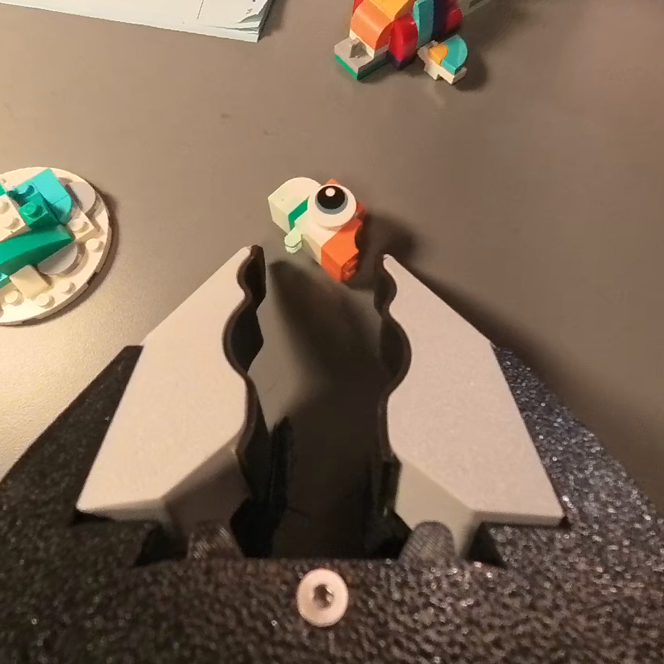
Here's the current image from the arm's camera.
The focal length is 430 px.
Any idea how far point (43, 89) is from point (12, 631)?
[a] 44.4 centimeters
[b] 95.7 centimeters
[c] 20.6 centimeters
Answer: c
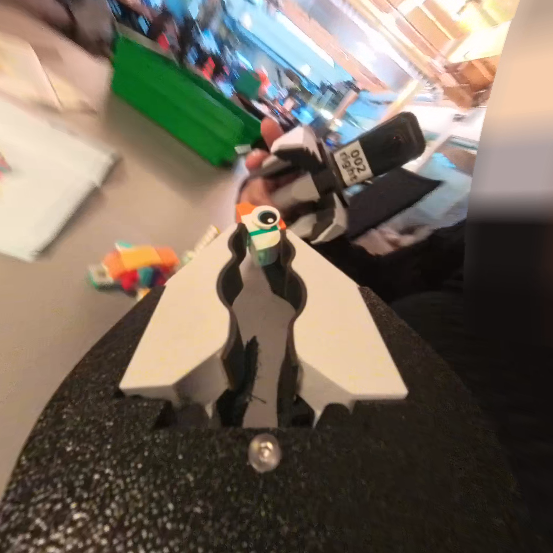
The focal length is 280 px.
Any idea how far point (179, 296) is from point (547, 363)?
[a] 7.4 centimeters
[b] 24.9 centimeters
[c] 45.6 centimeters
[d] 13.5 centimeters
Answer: b
